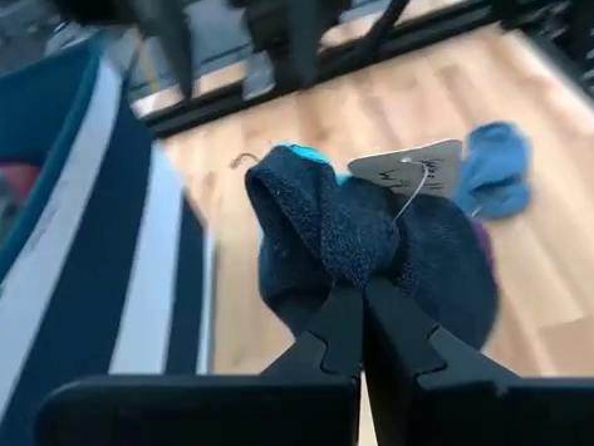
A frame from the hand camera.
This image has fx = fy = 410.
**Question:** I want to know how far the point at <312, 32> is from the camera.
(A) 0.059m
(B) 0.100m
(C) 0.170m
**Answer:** (C) 0.170m

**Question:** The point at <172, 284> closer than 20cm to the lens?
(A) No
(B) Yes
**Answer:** (A) No

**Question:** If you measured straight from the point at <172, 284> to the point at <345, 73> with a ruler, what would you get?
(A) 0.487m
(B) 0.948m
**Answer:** (A) 0.487m

